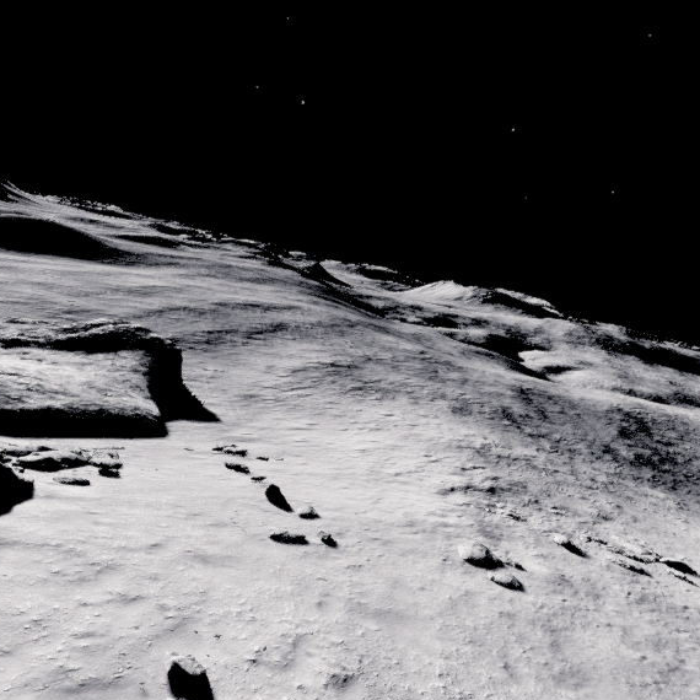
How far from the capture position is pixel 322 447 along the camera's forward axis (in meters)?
26.2

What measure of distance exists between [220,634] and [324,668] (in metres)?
1.96

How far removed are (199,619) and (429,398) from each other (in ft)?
145

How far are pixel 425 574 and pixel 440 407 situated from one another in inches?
1418

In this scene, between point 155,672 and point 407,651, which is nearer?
point 155,672

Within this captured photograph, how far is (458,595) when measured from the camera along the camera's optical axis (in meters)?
10.8

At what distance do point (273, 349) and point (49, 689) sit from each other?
180 feet

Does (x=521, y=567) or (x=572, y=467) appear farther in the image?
(x=572, y=467)

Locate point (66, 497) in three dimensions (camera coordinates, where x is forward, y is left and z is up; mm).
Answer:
(10662, 7988, -4200)

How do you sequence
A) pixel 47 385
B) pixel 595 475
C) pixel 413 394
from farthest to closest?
pixel 413 394 > pixel 595 475 > pixel 47 385

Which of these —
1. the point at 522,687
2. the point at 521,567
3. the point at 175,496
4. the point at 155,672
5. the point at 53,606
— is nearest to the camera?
the point at 155,672

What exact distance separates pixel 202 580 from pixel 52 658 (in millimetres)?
3140

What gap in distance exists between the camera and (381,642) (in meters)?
7.93

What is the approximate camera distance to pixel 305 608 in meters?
8.32

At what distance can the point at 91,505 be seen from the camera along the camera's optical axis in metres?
10.5

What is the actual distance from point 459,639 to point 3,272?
9918 centimetres

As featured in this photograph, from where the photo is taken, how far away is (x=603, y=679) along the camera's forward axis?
871cm

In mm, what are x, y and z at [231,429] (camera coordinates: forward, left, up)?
(27572, 8484, -5731)

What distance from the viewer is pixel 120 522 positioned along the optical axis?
32.3 feet

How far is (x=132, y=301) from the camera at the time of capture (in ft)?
230

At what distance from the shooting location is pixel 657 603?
1359 cm

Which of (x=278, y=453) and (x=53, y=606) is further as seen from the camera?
(x=278, y=453)

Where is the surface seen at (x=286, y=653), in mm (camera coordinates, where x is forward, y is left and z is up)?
(6857, 1141, -5470)
